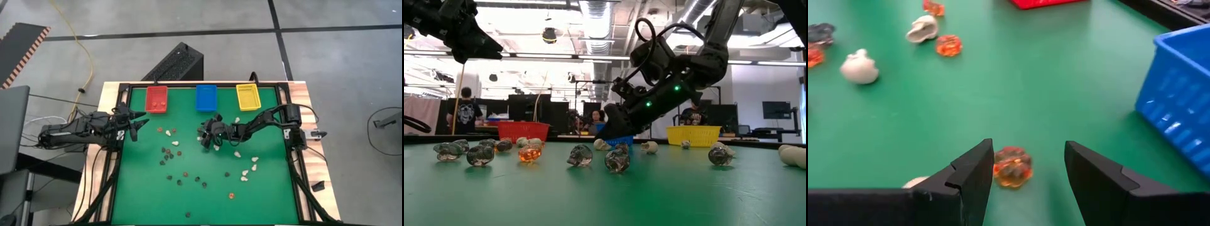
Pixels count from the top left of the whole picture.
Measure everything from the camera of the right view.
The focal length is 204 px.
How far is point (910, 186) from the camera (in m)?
0.099
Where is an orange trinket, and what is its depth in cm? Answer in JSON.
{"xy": [1012, 166], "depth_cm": 11.4}
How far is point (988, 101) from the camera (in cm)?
16.1
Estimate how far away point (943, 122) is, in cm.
14.3
